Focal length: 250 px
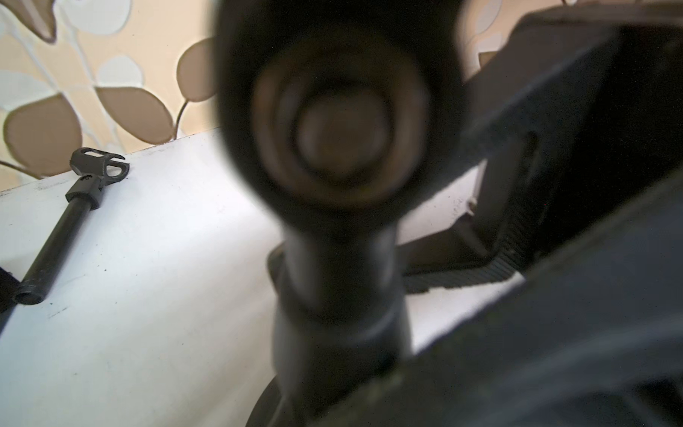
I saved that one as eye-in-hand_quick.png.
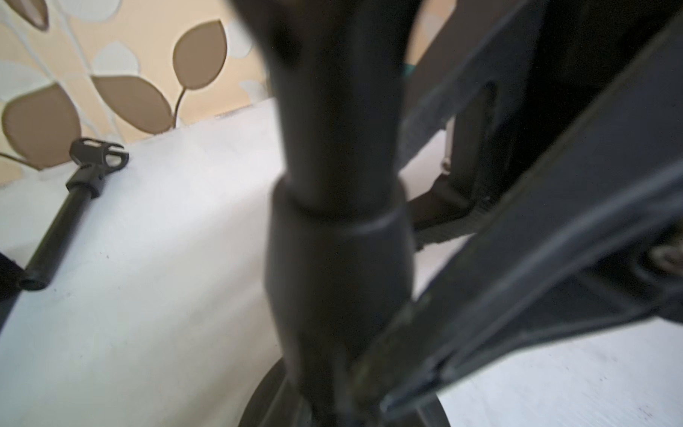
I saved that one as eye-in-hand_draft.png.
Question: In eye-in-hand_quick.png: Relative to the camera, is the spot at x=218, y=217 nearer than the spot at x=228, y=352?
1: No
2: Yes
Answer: 1

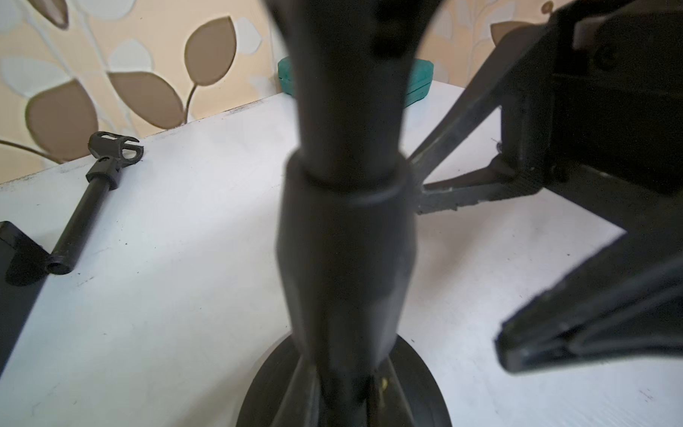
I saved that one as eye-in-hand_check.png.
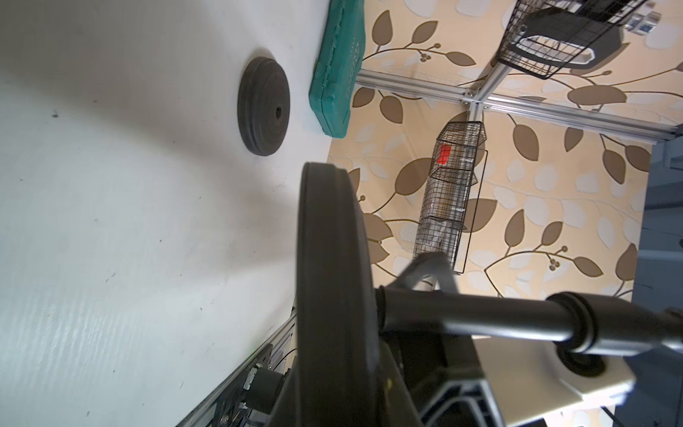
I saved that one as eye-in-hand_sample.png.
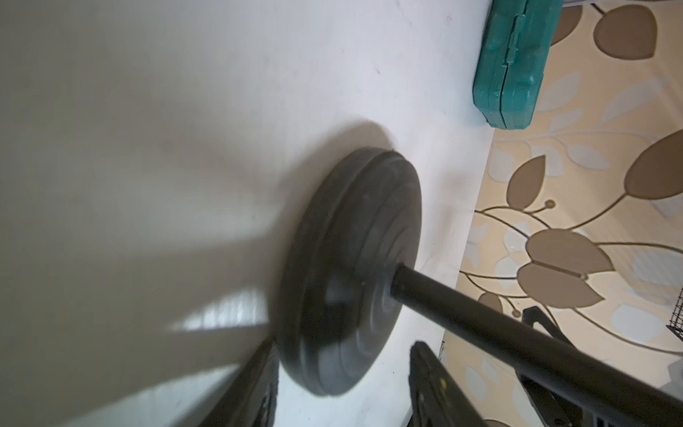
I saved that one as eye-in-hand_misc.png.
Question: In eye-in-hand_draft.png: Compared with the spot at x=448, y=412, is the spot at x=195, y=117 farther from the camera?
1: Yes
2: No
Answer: 1

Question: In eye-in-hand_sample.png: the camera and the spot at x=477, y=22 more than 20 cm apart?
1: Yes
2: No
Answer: 1

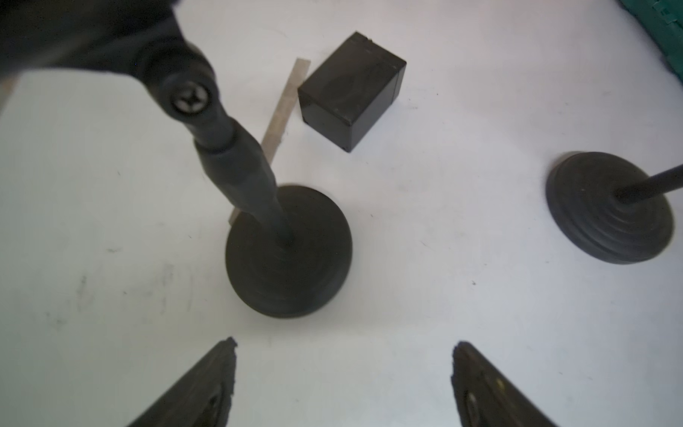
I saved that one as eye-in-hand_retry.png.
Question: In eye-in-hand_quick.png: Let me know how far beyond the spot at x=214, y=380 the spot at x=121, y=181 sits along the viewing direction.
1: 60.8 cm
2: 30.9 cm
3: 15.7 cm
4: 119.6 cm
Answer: 3

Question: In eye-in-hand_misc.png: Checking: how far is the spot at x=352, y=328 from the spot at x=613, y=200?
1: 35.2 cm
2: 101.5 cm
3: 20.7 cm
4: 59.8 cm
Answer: 4

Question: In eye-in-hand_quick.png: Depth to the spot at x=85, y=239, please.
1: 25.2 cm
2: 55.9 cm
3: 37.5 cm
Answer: 1

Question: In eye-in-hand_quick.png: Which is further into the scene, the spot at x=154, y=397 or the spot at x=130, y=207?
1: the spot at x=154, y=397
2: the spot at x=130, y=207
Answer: 2

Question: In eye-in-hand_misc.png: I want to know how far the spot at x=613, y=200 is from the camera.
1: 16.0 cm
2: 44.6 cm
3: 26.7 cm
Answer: 2

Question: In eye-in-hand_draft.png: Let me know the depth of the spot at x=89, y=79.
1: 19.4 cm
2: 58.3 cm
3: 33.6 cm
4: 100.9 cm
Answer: 3

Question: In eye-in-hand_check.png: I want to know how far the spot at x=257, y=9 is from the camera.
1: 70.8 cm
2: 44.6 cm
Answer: 2

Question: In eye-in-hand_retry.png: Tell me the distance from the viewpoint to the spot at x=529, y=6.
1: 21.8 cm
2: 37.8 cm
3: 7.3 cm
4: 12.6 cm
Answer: 2

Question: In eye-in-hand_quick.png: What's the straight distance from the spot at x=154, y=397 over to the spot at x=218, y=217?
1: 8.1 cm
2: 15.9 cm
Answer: 2

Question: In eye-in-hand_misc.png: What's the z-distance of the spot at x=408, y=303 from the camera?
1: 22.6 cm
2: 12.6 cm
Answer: 2

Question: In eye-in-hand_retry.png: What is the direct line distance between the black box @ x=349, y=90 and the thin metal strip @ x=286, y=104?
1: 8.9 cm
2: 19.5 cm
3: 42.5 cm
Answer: 1

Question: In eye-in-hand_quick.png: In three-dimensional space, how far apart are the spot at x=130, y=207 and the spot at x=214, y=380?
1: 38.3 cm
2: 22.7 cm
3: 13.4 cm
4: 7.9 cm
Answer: 2

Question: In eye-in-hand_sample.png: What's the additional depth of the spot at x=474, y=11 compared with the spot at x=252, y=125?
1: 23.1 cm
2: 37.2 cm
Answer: 1

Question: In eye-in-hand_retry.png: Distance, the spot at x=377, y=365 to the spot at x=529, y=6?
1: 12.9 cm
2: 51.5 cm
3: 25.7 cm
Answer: 2

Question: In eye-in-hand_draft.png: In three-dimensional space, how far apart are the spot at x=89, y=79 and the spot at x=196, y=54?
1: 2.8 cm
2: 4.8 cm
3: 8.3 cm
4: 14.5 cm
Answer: 4

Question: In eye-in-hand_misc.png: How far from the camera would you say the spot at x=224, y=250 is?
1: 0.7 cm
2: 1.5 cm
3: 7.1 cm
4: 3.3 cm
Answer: 3

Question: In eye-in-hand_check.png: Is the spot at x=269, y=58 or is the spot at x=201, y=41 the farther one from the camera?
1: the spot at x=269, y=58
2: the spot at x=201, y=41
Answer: 1

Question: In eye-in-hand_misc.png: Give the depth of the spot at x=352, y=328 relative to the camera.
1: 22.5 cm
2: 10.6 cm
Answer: 2

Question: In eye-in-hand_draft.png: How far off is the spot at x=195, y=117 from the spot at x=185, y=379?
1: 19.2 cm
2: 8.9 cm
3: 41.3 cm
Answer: 3

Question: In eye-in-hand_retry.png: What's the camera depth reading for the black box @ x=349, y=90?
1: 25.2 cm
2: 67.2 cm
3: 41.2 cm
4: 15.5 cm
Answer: 1

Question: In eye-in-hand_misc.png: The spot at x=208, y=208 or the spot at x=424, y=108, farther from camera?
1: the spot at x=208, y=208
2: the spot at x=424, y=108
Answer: 2

